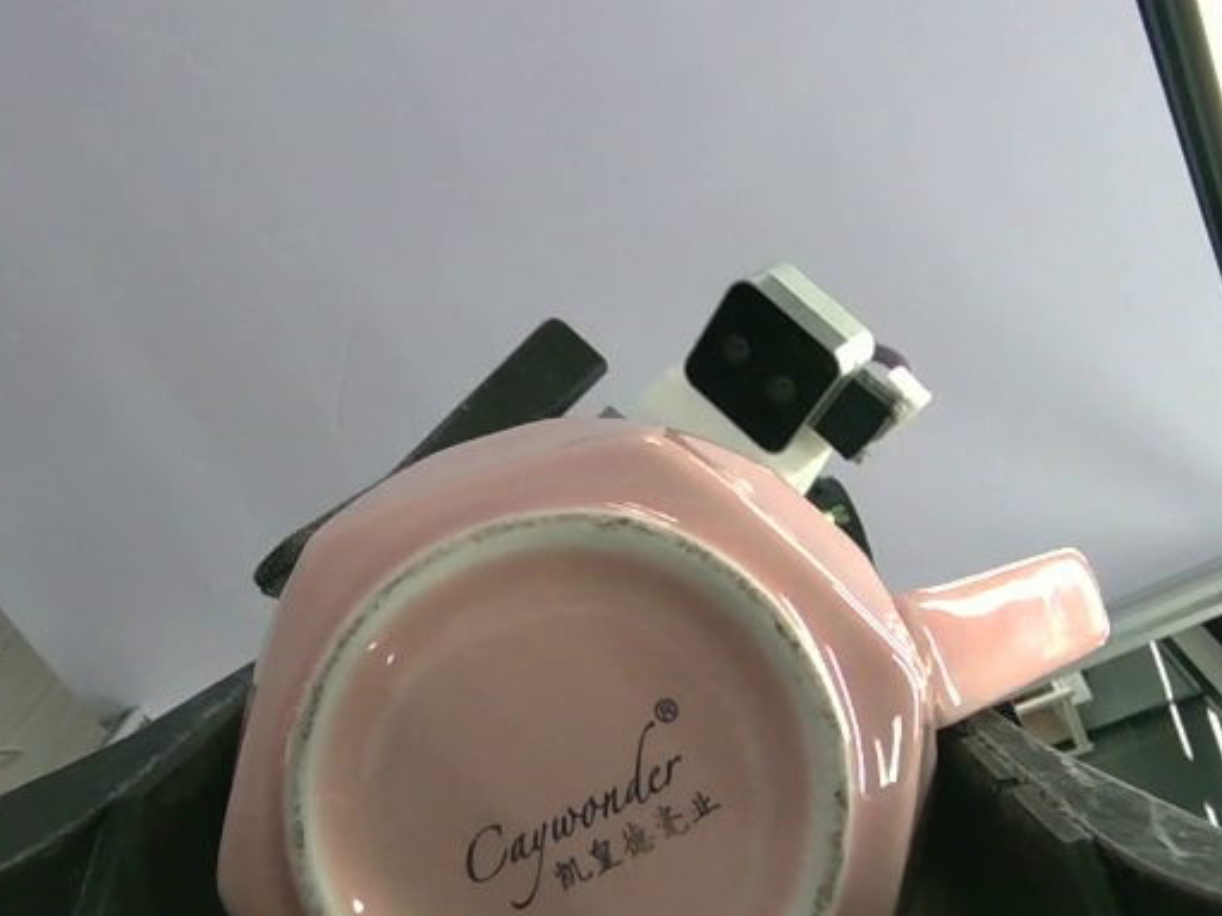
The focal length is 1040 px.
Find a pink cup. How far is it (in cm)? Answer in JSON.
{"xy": [606, 689], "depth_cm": 9.7}
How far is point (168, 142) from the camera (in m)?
0.70
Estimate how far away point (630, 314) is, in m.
0.75
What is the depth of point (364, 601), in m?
0.10
